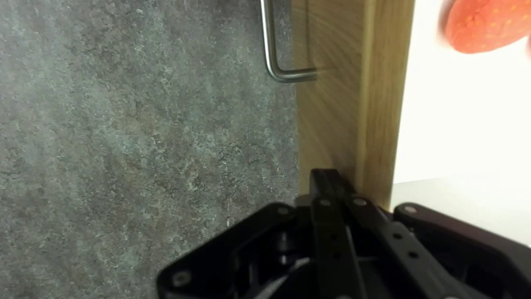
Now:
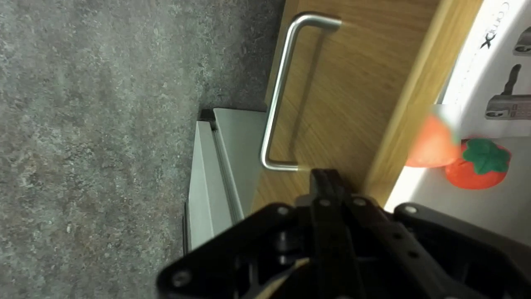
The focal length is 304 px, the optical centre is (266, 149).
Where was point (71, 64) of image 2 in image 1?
[218, 73]
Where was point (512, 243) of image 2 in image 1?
on the gripper
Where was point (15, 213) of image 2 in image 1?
[190, 214]
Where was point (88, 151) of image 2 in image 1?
[239, 149]
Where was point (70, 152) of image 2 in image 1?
[225, 153]
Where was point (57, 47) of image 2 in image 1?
[206, 62]
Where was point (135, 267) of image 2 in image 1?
hidden
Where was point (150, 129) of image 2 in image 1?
[288, 118]
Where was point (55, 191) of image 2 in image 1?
[217, 190]
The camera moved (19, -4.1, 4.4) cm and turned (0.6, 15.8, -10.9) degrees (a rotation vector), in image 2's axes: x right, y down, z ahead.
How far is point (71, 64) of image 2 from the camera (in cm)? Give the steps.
Match in image 1: (218, 73)
Lens distortion: small
With the camera's turn undone = (218, 73) rotated by (-0.6, -15.8, 10.9) degrees = (143, 54)
Shift in x = 143 − 71 = 72 px
Pixels from centre = 143 − 266 = -123 px
Depth = (focal length × move right − pixels from centre × move ahead) ÷ shift = (304 × 19 − (-123) × 4.4) ÷ 72 = (5776 − (-541.2)) ÷ 72 = 6317.2 ÷ 72 = 87.7 cm
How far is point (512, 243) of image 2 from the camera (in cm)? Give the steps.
Match in image 1: it moves with the camera, so can't triangulate
Depth ≈ 10.0 cm
